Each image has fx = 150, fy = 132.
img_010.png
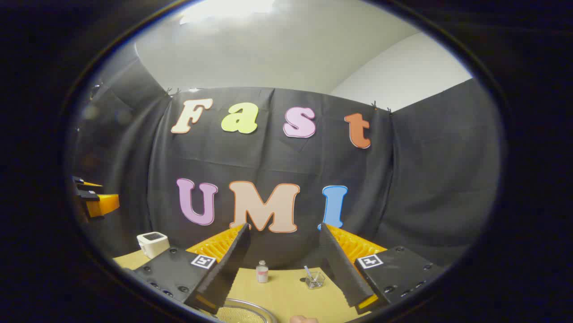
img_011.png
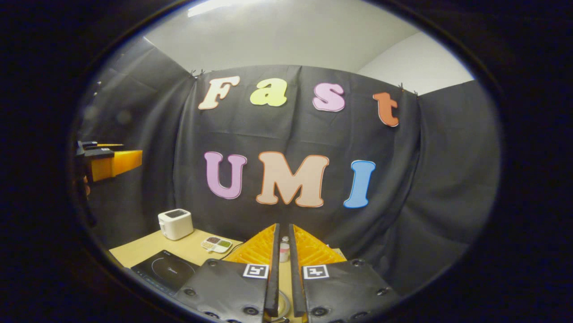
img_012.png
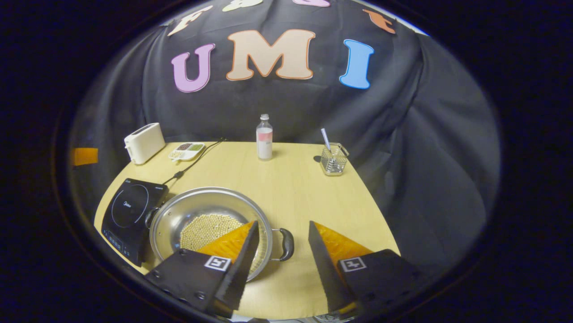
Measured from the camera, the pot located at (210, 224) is 29 centimetres away.
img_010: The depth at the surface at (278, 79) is 203 centimetres.
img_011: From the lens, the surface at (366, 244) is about 74 centimetres away.
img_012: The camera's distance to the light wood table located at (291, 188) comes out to 45 centimetres.
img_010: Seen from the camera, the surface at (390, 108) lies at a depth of 99 centimetres.
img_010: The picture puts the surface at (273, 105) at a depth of 86 centimetres.
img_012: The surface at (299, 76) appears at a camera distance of 50 centimetres.
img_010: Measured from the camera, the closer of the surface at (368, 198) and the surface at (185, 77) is the surface at (368, 198).
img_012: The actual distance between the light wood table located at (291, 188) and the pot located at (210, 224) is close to 27 centimetres.
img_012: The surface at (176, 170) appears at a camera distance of 46 centimetres.
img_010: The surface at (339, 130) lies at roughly 86 centimetres from the camera.
